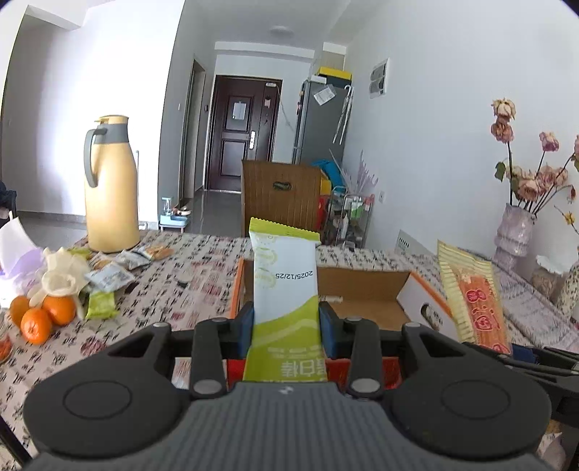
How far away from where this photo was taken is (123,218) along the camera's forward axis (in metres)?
0.529

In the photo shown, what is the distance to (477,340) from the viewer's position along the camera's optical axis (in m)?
0.166

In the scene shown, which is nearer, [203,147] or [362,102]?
[362,102]

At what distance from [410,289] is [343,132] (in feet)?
9.250

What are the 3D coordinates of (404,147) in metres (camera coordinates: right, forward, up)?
(0.792, 1.637, 0.637)

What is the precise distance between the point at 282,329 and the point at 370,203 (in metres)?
2.127

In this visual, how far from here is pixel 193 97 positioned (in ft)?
11.126

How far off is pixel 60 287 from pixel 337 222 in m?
2.115

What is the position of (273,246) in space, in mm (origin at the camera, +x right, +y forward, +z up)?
(-9, 175, -3)

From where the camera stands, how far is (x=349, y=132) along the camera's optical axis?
2791 mm

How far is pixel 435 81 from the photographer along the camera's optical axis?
4.000 feet

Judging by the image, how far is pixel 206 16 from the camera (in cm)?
249.6

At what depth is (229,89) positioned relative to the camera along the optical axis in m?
4.105

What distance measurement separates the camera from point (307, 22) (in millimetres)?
2605

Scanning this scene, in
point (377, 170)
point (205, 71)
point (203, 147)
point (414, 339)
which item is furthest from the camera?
point (203, 147)

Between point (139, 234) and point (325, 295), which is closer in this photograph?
point (325, 295)

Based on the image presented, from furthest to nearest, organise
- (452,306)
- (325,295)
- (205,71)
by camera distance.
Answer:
1. (205,71)
2. (325,295)
3. (452,306)

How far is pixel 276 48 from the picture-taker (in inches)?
141.79

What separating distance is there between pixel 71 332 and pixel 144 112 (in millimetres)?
2611

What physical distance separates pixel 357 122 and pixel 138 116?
2.245 meters

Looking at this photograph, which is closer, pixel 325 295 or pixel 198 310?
pixel 198 310

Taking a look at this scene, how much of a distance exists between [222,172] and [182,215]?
6.791ft

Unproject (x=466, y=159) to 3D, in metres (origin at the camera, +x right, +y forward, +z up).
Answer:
(0.845, 1.031, 0.385)
